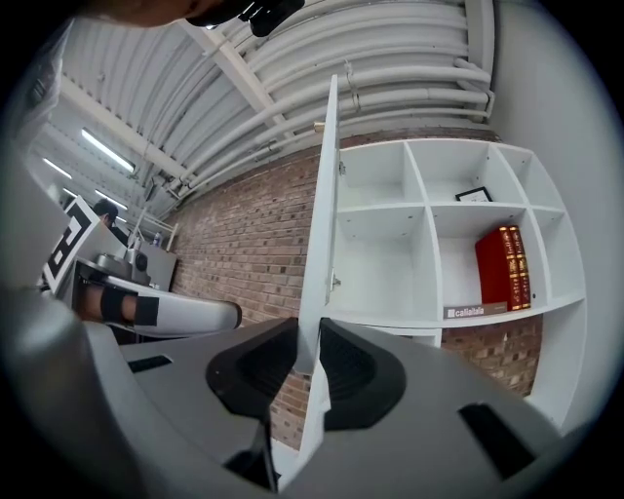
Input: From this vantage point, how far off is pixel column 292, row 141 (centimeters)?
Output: about 111.5 cm
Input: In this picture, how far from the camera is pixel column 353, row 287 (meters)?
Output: about 0.589 m
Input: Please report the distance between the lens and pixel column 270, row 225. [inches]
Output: about 40.0 in
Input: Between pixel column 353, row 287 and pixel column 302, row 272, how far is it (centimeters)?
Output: about 29.8 cm
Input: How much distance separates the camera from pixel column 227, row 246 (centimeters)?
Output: about 116.1 cm
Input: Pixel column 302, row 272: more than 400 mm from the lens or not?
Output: yes
